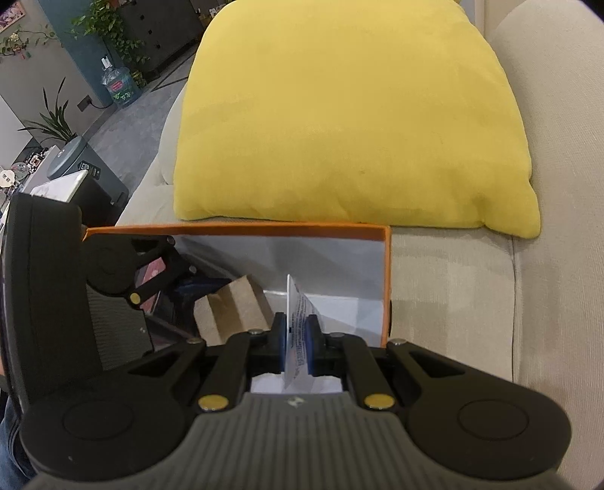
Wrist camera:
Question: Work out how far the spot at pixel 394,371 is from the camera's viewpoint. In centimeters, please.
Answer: 8 centimeters

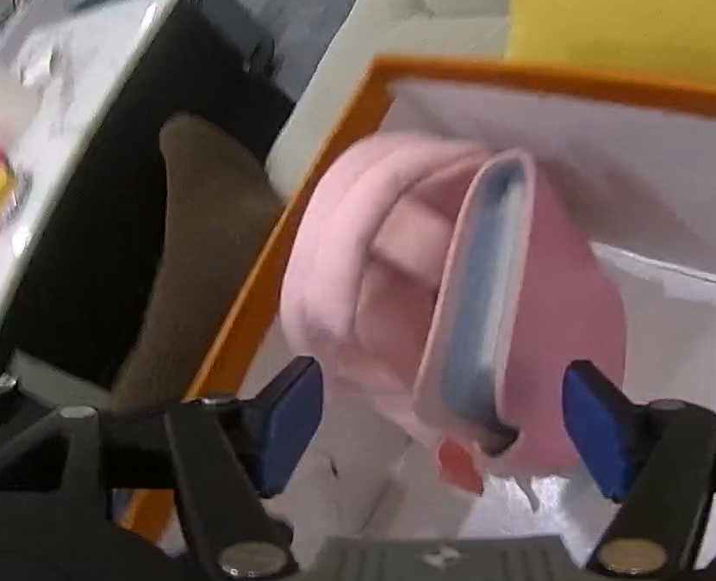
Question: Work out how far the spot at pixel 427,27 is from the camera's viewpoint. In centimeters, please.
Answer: 41 centimeters

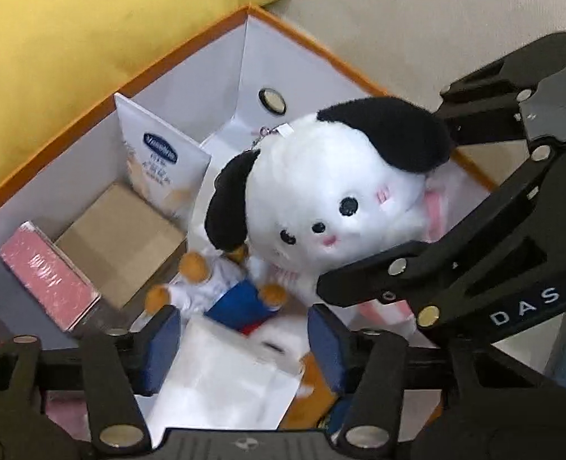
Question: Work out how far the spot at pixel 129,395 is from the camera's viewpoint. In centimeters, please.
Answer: 7 centimeters

